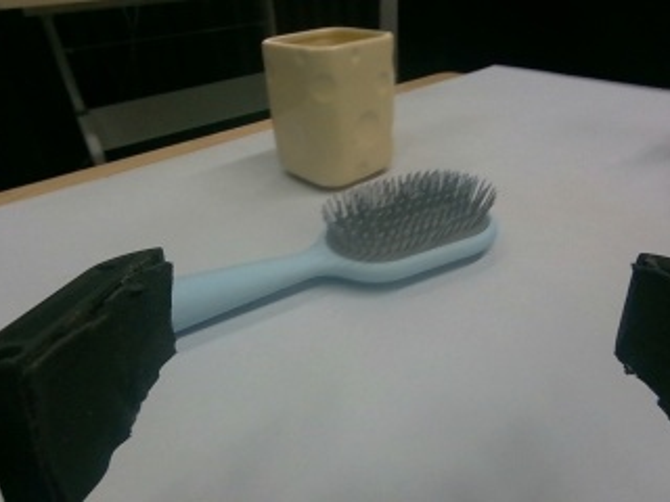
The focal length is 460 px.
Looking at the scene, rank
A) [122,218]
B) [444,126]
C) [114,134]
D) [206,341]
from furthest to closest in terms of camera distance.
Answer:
[114,134] → [444,126] → [122,218] → [206,341]

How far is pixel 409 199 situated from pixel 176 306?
0.147 metres

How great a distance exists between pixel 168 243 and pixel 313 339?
0.148 m

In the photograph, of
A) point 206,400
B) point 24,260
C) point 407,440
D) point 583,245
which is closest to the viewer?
point 407,440

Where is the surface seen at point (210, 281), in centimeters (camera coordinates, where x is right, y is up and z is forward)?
(-6.6, -1.6, 24.3)

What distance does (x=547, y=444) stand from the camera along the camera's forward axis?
176mm

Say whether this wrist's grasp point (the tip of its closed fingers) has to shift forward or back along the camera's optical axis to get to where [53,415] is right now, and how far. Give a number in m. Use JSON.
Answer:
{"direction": "back", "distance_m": 0.052}

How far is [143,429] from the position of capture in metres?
0.196

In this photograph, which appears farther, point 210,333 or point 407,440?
point 210,333

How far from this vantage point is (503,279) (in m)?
0.265

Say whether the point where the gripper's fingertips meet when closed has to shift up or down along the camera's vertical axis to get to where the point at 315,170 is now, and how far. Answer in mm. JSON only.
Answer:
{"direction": "up", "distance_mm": 73}

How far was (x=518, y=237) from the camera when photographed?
0.300 meters

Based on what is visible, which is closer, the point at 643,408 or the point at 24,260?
the point at 643,408

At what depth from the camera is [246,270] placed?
0.824ft

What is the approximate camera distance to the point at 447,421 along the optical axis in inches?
7.41

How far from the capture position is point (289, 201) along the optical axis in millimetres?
369

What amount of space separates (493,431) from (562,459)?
0.027m

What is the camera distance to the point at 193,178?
42.0 cm

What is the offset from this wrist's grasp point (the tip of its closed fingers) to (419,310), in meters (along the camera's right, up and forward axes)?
(0.033, -0.025, 0.134)

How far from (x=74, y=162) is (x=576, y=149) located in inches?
66.09

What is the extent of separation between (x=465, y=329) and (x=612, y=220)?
0.527 ft

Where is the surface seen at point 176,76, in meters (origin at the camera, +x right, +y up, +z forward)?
(-0.597, 0.662, 1.739)

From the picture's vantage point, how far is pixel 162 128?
1.762 metres

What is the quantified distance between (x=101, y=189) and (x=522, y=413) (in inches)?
15.31

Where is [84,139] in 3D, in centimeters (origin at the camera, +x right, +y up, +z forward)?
(-86.5, 38.8, 159.8)

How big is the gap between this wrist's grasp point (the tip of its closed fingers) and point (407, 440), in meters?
0.100

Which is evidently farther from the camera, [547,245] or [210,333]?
[547,245]
